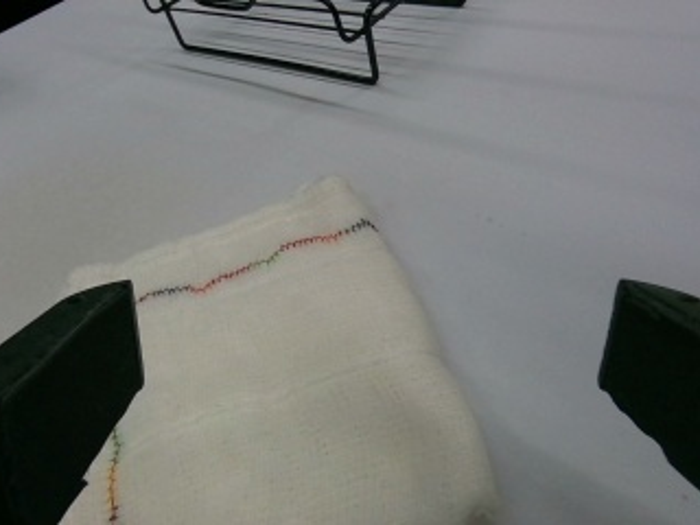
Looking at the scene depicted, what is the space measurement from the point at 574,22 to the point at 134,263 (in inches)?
11.27

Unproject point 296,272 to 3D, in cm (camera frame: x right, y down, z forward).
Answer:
(-2.2, 0.4, 19.6)

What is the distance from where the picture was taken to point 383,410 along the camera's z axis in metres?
0.151

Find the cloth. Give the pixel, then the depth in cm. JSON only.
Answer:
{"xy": [300, 362], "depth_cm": 16.7}

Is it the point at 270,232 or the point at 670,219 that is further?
the point at 270,232

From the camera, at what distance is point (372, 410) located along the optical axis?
0.496 feet

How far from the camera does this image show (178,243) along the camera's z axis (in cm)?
22.2

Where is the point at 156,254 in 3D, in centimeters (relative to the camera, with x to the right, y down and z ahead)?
(-9.2, -0.4, 22.0)

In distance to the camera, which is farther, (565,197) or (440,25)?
(440,25)

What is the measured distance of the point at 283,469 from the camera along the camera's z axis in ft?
0.463

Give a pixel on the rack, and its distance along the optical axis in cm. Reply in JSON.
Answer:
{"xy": [285, 29], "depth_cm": 37.1}

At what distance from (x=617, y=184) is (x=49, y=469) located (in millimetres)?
210

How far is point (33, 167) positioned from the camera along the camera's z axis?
301 mm

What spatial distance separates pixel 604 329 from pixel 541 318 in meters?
0.019

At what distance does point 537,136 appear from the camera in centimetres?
22.7

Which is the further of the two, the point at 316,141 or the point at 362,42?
the point at 362,42

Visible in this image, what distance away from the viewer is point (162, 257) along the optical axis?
0.218 meters

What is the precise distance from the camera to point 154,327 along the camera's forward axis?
0.190m

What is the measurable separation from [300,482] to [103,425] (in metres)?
0.076
